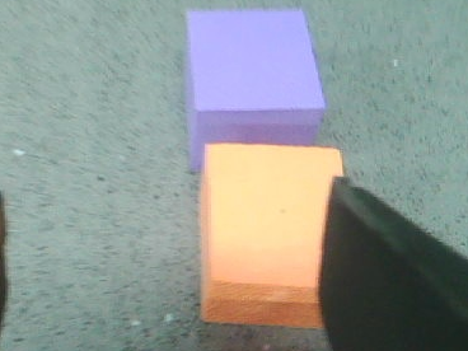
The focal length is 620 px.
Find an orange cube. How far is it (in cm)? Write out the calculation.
Pixel: (263, 192)
Endpoints: (263, 323), (274, 145)
Span in the image = √((274 − 263)² + (323 − 145)²) = 178 px
Actual span ≈ 7.7 cm
Depth = focal length × actual span / span in the image = 620 × 7.7 / 178 = 26.8 cm
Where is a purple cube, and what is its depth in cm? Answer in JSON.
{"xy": [252, 74], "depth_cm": 29.8}
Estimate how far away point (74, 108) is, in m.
0.358
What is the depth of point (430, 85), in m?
0.368
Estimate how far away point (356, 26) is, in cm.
39.4
